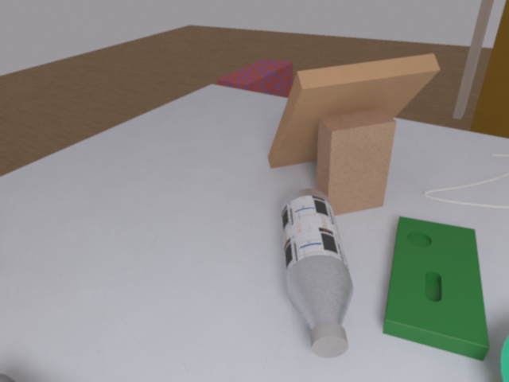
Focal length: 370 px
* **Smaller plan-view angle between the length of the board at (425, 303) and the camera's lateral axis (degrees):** 68 degrees
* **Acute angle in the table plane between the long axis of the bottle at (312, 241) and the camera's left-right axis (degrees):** 89 degrees
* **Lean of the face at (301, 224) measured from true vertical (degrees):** 67 degrees
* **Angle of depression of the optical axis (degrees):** 34 degrees
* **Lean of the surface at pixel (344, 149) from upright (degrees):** 0 degrees
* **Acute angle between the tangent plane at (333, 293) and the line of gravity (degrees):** 56 degrees
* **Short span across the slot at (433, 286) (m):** 0.015 m
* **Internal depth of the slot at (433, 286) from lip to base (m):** 0.011 m
